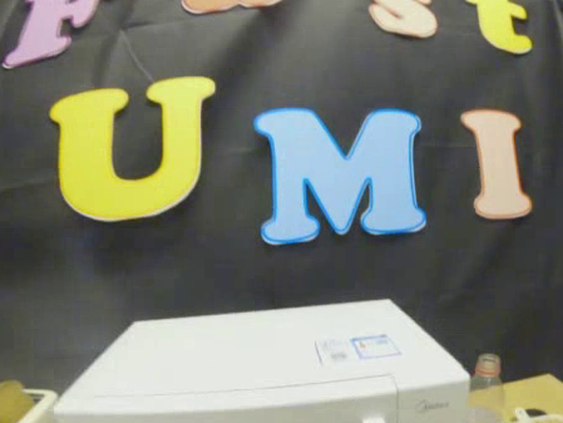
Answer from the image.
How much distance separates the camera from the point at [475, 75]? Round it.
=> 92 cm
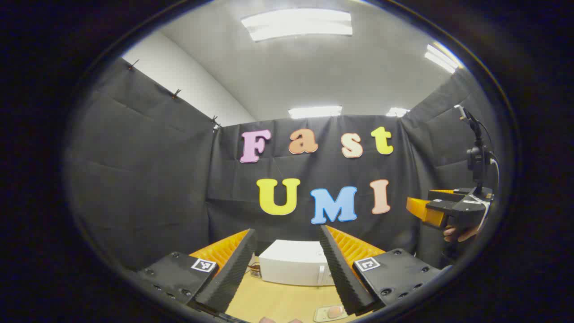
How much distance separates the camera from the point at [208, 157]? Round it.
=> 127 cm
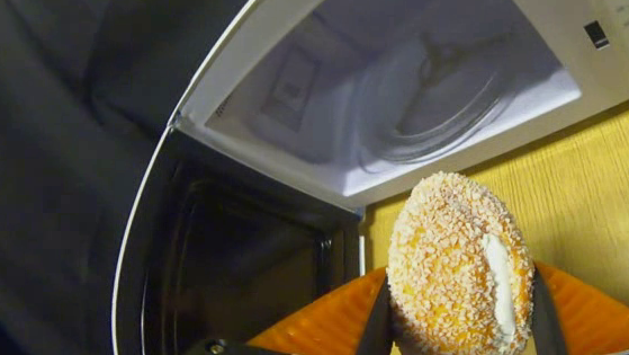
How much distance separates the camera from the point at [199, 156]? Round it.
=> 33 cm
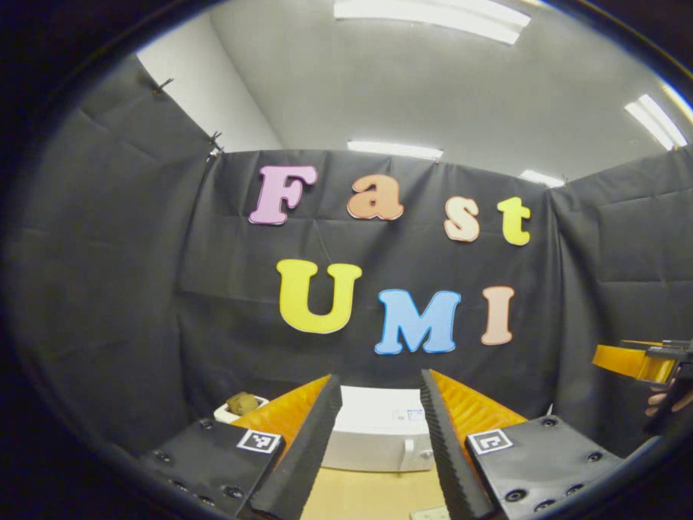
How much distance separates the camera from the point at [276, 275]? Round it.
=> 99 cm
